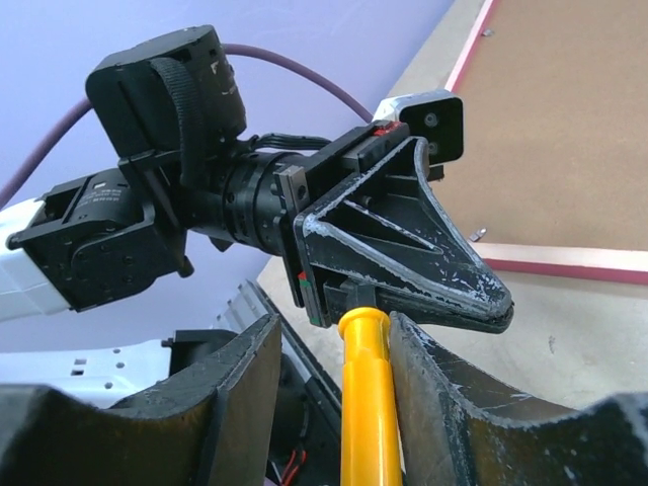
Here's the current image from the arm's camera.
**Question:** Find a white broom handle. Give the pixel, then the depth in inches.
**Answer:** white broom handle not visible

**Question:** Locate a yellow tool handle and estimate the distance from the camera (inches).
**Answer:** (370, 396), 4.7 inches

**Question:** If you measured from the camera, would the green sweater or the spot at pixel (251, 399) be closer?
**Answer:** not found

